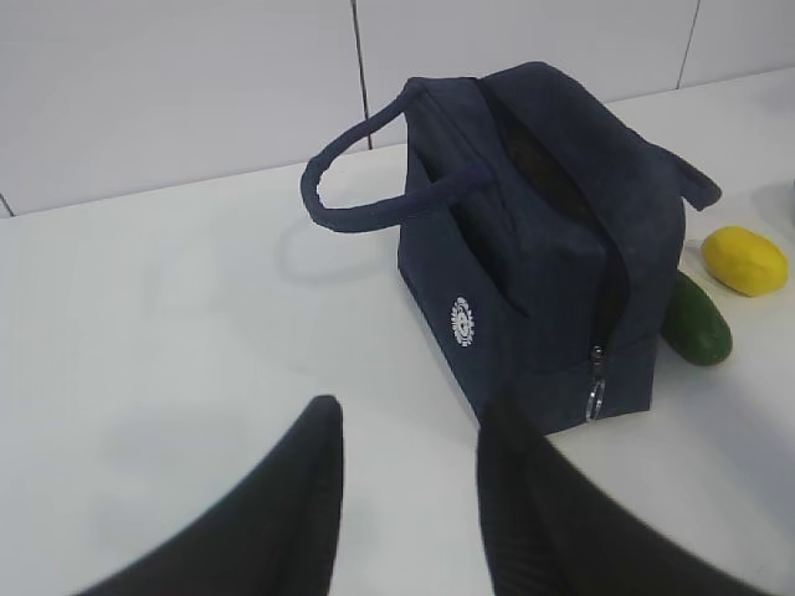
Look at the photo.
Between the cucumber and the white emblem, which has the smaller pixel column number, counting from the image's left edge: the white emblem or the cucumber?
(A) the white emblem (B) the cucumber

A

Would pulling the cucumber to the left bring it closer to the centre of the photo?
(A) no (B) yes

B

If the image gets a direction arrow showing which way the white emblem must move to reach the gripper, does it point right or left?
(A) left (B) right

A

